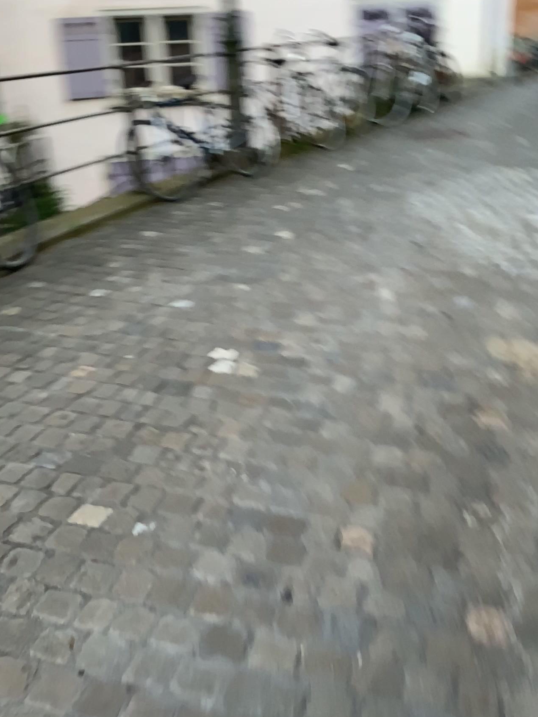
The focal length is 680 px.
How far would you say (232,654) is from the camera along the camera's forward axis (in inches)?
56.7

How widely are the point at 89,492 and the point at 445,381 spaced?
1.29 metres

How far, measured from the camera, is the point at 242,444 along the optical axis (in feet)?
7.10

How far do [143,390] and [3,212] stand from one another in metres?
1.99

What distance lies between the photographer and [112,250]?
13.7ft

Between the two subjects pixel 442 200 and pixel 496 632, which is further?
pixel 442 200

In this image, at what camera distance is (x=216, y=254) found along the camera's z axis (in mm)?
3981

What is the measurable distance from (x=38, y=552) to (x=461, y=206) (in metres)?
3.69

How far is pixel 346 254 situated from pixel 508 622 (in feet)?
8.51

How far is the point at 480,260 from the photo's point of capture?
3577 mm

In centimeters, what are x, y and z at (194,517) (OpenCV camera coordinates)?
(-20, 43, 185)

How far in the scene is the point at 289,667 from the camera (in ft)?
4.63

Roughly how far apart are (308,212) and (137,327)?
2.04 m

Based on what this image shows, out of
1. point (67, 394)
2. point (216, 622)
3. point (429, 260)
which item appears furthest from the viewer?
point (429, 260)

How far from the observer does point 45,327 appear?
3.09m

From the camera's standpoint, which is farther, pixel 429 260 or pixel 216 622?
pixel 429 260

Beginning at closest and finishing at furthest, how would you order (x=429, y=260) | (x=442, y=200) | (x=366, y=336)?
(x=366, y=336) < (x=429, y=260) < (x=442, y=200)

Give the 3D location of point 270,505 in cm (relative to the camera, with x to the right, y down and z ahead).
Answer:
(0, 40, 189)

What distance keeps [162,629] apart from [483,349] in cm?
171

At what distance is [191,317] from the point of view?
10.2 feet

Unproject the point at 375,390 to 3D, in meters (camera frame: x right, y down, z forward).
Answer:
(0.38, 0.12, 2.43)

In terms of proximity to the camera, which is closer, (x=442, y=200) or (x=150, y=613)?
(x=150, y=613)

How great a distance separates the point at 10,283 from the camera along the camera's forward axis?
3.68m
